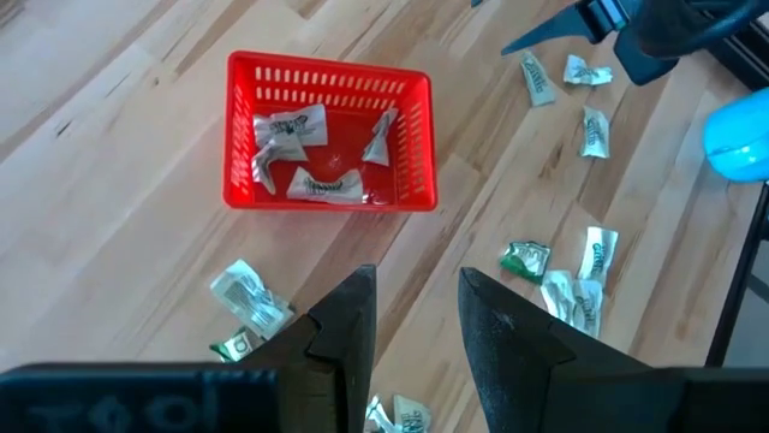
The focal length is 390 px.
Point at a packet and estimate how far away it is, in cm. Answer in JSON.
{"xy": [343, 191], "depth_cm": 32.6}
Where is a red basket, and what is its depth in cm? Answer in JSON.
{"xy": [276, 83], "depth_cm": 30.1}
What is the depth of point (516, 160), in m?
0.391
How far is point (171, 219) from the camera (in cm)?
29.3
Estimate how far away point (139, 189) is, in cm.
29.1
